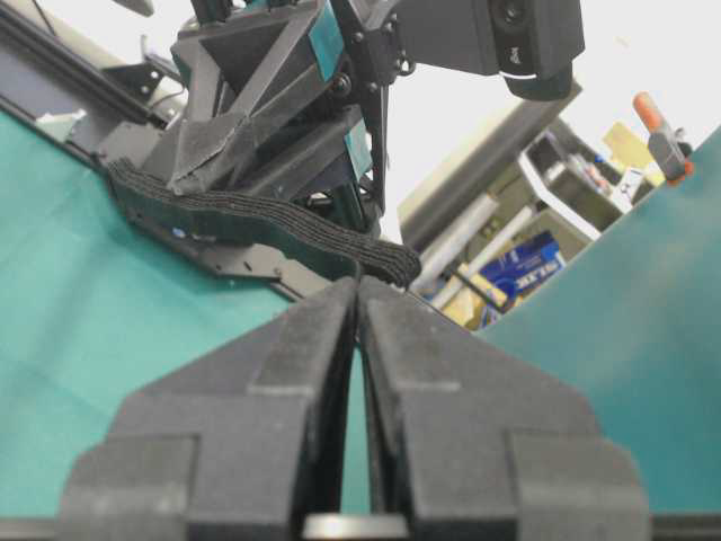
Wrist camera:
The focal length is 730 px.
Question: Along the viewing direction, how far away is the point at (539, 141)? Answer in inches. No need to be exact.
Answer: 104 inches

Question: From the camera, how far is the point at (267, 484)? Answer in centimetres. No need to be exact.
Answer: 8 centimetres

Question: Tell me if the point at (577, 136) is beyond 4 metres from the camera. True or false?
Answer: false

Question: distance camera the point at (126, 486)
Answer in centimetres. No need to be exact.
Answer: 8 centimetres

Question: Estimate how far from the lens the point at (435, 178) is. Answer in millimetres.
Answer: 2801 millimetres

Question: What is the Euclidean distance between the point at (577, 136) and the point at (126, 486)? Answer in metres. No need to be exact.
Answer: 2.80 metres

